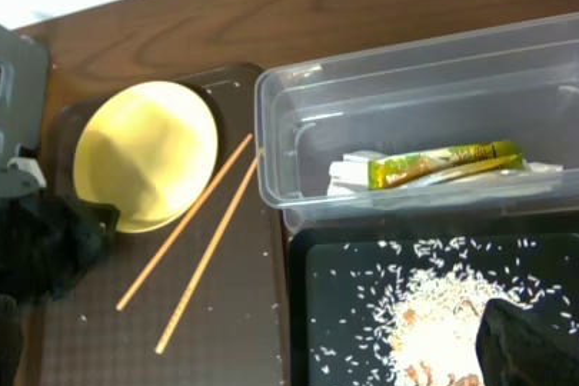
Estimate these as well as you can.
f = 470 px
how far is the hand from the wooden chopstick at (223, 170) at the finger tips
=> ~428 mm
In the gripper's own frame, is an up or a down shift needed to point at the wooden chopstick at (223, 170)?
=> down
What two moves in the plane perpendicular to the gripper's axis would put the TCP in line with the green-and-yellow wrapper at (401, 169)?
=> 143 mm to the right, 107 mm down
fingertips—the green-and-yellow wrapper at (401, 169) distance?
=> ~363 mm
